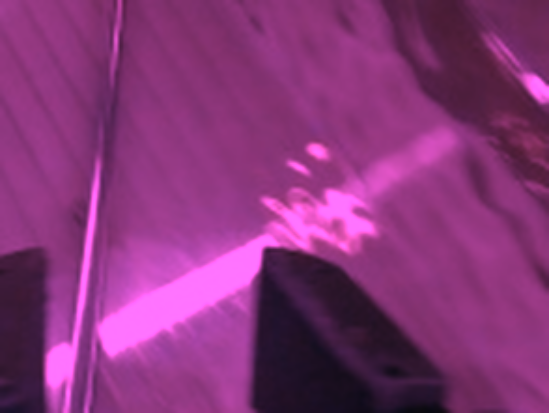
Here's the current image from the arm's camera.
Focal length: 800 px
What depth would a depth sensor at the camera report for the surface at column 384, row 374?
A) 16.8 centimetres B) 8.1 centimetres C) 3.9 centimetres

B

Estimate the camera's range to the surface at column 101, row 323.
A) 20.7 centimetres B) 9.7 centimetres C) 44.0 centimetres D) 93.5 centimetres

A

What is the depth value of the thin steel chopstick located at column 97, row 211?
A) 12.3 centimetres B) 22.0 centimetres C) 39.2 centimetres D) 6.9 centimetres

B

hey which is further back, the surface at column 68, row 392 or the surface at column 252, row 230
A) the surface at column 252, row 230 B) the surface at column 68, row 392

A

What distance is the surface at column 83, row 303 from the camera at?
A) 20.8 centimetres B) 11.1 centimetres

A

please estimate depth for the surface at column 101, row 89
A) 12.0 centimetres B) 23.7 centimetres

B

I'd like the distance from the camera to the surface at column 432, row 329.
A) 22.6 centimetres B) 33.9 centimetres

A

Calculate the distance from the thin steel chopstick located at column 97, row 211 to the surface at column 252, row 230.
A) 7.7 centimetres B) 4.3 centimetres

B

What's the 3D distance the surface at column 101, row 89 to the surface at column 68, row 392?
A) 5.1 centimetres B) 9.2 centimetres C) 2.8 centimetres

B

